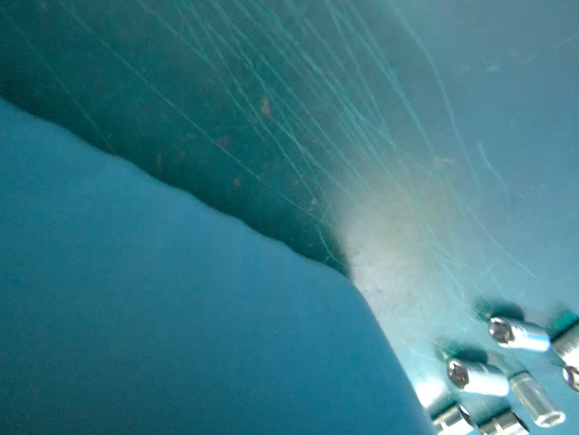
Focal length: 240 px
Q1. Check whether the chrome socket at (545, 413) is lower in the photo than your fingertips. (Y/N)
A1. Y

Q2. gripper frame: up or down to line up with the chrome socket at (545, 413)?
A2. down

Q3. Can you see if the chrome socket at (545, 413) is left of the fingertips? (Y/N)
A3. N

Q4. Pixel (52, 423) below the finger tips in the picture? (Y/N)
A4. Y

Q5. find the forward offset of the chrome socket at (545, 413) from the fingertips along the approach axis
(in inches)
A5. 0.3 in

